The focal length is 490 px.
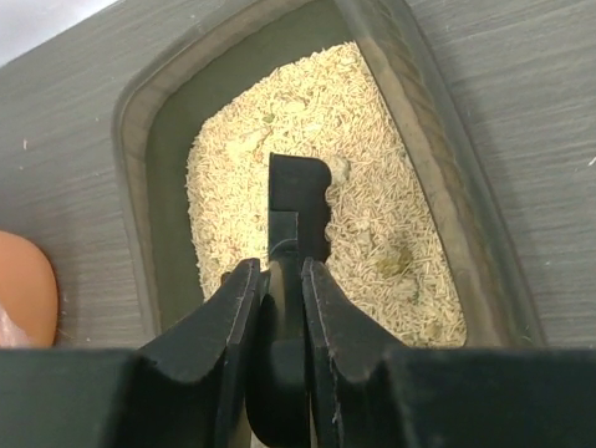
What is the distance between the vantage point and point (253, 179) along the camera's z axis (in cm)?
40.7

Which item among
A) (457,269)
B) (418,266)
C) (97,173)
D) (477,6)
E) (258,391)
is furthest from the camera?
(97,173)

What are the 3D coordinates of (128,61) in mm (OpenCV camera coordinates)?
(-202, -194, 574)

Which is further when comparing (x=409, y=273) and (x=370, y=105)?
(x=370, y=105)

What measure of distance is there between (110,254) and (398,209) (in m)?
0.329

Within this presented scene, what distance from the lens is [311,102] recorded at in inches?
15.66

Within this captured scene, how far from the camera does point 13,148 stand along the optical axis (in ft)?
2.223

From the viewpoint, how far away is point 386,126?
36.4cm

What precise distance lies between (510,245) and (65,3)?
645 mm

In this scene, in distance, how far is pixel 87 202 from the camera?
561mm

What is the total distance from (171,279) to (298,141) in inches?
5.94

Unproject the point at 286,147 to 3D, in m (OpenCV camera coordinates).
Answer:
(-0.009, -0.062, 0.395)

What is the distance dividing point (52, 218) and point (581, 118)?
56.1 cm

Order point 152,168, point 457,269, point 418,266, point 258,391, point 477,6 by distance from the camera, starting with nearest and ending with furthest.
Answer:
point 258,391
point 457,269
point 418,266
point 477,6
point 152,168

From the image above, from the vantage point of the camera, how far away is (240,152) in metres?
0.418

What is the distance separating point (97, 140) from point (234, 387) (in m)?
0.562

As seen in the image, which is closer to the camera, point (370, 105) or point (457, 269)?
point (457, 269)

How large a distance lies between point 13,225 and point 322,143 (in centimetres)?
47.8

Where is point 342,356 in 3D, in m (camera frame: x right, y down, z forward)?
(0.007, 0.021, 0.076)

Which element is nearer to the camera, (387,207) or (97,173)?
(387,207)

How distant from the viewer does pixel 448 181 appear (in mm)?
258

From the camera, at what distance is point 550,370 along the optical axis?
33 mm

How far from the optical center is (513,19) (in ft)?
1.131
